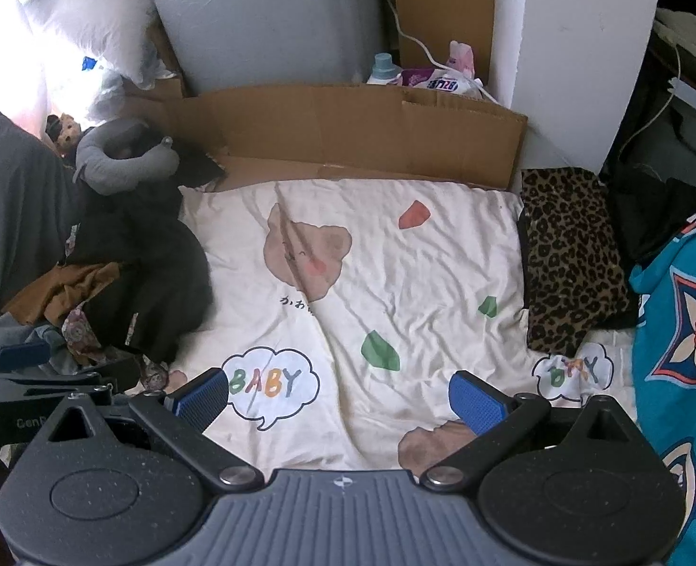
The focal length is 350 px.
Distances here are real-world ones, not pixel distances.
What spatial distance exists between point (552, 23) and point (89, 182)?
0.988 m

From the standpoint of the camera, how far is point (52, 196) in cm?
56.9

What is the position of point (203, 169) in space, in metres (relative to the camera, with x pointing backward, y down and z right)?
(-0.864, -0.311, -0.394)

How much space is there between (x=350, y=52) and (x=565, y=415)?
77.3cm

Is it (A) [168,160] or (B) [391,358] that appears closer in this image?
(B) [391,358]

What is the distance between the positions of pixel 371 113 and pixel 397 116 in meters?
0.055

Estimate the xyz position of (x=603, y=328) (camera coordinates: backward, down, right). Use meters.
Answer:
(-0.483, 0.079, 0.443)

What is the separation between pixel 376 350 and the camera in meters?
0.545

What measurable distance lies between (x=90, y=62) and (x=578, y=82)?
1.169 meters

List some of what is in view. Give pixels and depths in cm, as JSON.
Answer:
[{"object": "flattened cardboard sheet", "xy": [349, 124], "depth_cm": 70.7}, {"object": "cream bedsheet", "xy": [420, 262], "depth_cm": 61.1}, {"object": "grey neck pillow", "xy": [116, 163], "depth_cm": 66.8}, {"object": "folded leopard-print garment", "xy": [571, 257], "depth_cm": 50.8}]

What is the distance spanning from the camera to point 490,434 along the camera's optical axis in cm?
6.9

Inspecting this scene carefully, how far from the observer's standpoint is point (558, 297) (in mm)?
497

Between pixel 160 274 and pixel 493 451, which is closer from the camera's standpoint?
pixel 493 451

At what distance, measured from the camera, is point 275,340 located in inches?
22.63

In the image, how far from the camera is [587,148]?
1.772 feet

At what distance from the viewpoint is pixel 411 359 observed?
53.1 centimetres

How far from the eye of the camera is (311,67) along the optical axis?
0.668m
